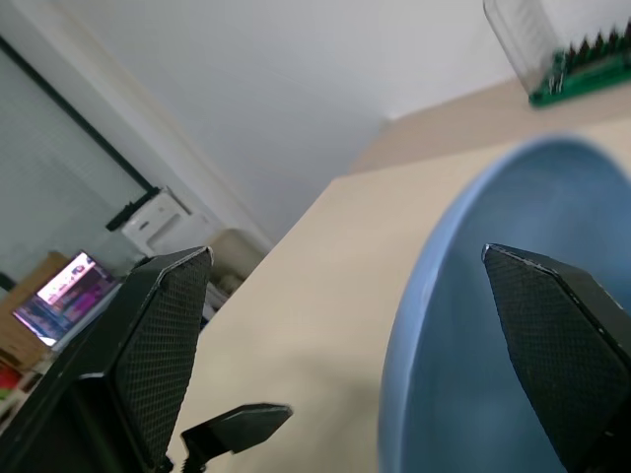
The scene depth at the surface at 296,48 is 84.8 cm.
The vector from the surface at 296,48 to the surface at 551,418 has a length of 89.8 cm.
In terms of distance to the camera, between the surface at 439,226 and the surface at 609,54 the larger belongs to the surface at 609,54.
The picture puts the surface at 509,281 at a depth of 8.9 cm.
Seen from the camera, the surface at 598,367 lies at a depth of 6.2 cm.
